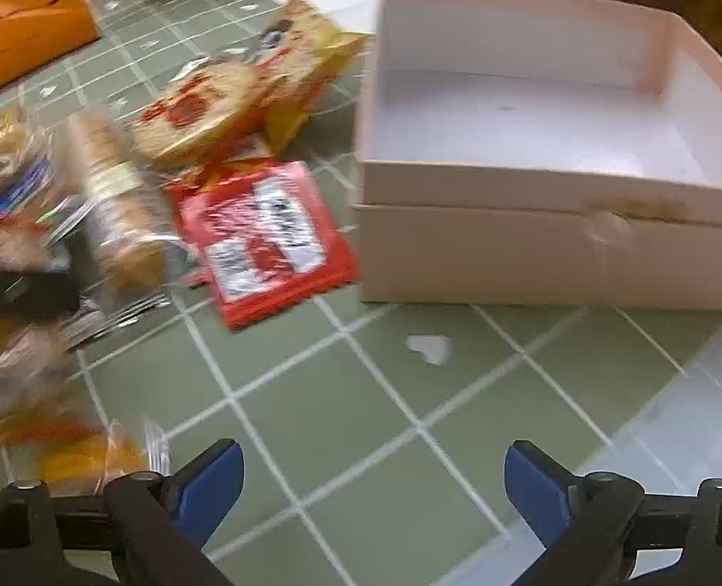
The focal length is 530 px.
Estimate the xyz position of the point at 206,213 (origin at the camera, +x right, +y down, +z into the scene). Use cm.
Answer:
(-7.1, -3.7, 23.9)

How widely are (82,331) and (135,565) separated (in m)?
0.174

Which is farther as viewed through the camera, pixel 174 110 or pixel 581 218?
pixel 174 110

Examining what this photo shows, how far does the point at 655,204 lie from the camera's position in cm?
16.4

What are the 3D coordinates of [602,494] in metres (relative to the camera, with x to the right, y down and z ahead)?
(0.042, 0.034, 0.081)

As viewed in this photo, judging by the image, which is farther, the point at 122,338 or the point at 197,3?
the point at 197,3

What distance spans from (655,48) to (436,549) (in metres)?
0.335

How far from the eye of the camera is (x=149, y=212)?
8.98 inches

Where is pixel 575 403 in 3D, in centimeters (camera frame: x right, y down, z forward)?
(8.0, 4.1, 18.5)

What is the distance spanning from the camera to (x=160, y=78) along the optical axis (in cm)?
36.5

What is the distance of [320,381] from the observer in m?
0.198

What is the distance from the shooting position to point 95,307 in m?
0.216

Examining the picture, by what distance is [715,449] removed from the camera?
0.546ft

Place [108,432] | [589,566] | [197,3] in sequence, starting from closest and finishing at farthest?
[589,566] → [108,432] → [197,3]

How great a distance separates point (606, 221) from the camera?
0.543 feet

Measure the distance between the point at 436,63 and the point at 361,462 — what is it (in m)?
0.260

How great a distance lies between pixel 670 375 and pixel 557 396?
5.2 cm

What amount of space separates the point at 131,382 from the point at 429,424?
120 mm

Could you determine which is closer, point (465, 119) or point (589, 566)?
point (589, 566)

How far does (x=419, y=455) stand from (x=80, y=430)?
13.3 cm

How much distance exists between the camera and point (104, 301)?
21.7 centimetres

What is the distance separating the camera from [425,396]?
191 mm

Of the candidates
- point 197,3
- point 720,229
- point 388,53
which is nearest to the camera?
point 720,229
